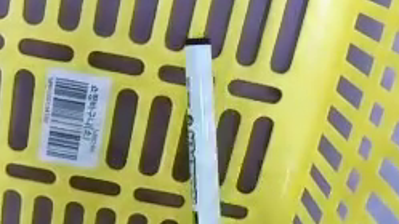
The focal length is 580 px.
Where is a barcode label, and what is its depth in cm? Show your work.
Pixel: (69, 113)
Edge pixels: (44, 114), (102, 122)
Size in pixels = √((102 - 44)² + (122 - 114)²) = 59 px
Physical size ≈ 2.4 cm
Distance = focal length × physical size / size in pixels = 580 × 2.4 / 59 = 23.6 cm
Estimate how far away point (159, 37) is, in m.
0.216
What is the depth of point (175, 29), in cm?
21.5
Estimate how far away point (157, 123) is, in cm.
23.2
